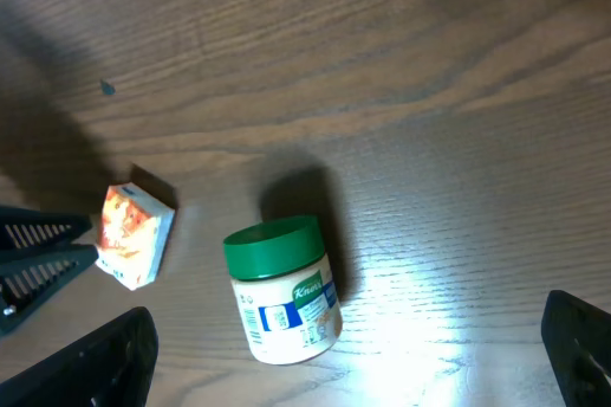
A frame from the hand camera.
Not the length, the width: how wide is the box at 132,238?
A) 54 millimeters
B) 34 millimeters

A

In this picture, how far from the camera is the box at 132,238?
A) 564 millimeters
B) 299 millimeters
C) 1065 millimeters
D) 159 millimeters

B

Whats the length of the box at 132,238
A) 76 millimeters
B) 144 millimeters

A

